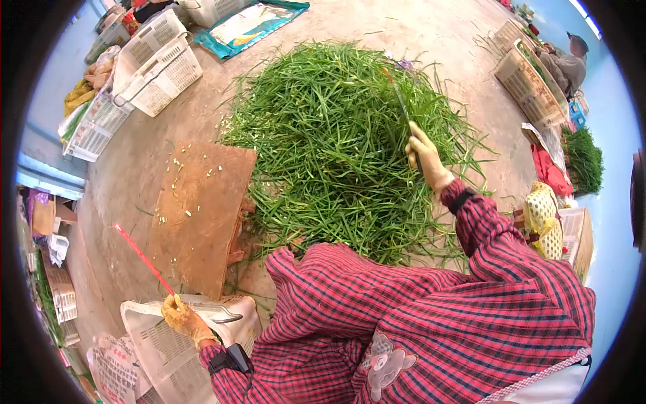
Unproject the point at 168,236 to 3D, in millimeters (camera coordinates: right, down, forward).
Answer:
(-501, 112, 482)

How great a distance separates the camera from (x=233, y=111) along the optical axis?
0.835m

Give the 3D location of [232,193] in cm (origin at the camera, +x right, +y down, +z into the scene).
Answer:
(-26.5, -1.8, 51.4)

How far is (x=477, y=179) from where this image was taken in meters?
0.858

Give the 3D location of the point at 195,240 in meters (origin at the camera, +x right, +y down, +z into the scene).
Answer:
(-0.381, 0.116, 0.484)

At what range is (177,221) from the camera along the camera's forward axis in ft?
1.582

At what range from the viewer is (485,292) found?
0.557 feet

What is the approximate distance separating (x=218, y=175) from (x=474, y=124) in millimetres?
1280

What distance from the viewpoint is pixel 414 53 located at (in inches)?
39.61

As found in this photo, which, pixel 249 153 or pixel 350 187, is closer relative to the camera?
pixel 249 153

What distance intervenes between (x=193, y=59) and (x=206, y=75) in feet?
0.539

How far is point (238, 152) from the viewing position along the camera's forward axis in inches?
20.87

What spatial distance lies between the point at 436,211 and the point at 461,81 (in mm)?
980

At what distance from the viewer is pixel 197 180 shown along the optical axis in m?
0.515

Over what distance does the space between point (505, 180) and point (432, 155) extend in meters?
0.955

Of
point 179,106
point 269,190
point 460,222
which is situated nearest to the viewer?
point 460,222

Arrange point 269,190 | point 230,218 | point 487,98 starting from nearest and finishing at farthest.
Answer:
point 230,218 < point 269,190 < point 487,98

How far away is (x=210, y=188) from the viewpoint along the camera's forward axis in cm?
51.1

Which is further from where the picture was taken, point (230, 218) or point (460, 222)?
point (230, 218)

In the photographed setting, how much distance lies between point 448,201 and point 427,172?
0.077m

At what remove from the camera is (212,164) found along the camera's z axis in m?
0.515

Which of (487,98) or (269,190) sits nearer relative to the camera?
(269,190)

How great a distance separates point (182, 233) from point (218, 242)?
0.134m
